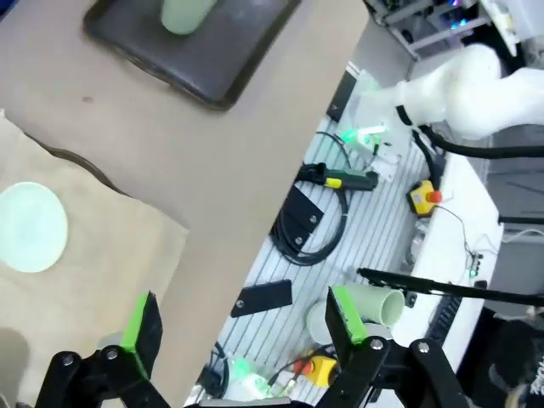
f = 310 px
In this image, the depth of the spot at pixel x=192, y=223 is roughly 460mm.
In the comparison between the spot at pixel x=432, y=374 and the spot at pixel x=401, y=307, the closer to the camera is the spot at pixel x=432, y=374.
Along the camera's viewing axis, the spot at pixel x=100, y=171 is 372mm out.
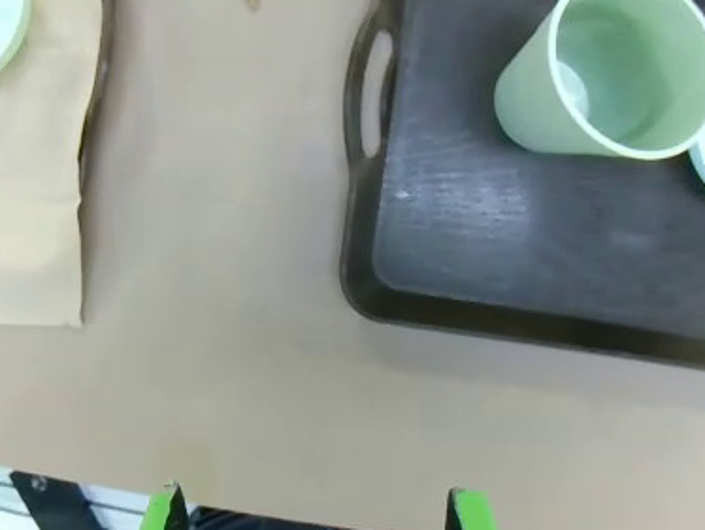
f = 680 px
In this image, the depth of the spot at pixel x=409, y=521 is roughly 471mm.
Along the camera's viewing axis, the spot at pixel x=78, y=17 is 419mm out.
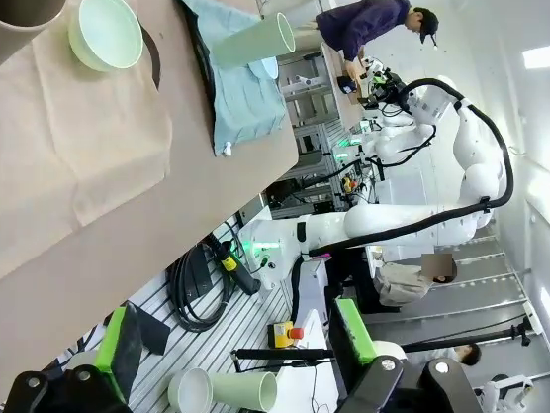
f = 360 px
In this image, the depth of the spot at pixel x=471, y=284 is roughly 4065mm.
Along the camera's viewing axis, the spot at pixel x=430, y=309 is 3929mm out.
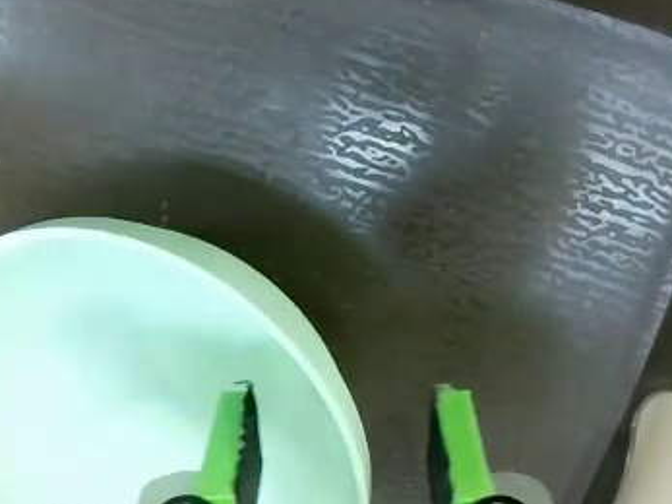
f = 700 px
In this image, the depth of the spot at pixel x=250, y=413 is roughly 141mm.
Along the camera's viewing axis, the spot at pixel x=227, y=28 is 166mm out.
